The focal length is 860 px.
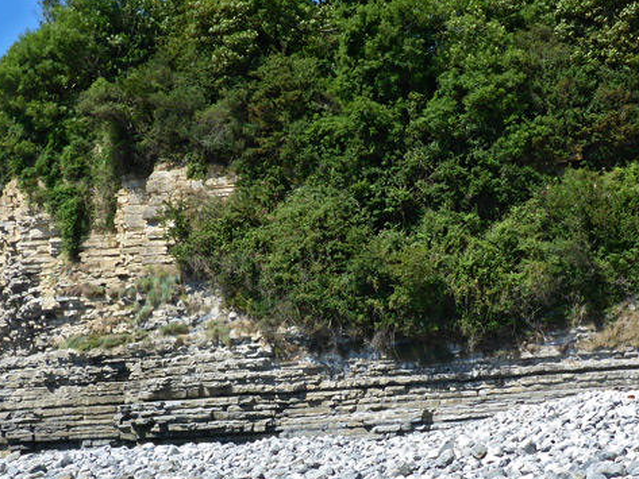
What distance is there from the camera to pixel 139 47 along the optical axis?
25315 millimetres

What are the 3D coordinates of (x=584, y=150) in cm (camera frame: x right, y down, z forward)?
(587, -196, 1909)

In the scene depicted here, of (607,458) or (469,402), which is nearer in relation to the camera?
(607,458)

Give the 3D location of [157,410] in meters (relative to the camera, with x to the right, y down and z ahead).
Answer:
(-3.54, 3.78, 18.97)

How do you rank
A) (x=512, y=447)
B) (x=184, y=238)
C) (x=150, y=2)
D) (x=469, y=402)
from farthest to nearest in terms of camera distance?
(x=150, y=2) → (x=184, y=238) → (x=469, y=402) → (x=512, y=447)

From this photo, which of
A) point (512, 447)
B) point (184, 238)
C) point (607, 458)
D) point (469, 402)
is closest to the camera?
point (607, 458)

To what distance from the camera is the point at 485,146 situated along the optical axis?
63.6ft

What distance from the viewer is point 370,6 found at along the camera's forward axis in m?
20.8

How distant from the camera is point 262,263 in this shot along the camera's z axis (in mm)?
19417

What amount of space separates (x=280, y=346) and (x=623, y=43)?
1026cm

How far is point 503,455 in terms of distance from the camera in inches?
424

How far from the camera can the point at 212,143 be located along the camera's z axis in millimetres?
21669

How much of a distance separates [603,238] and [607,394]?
147 inches

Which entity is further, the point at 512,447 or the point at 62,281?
the point at 62,281

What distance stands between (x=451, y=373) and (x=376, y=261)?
9.26 ft

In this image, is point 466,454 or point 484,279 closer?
point 466,454

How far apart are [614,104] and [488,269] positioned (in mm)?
4968

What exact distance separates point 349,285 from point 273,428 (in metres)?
3.45

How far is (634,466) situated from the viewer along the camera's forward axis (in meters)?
8.54

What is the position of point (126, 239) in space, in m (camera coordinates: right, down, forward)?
(-4.77, 0.06, 22.09)

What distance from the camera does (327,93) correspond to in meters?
21.2

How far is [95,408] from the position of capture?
65.7 ft

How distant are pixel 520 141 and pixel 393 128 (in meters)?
2.89
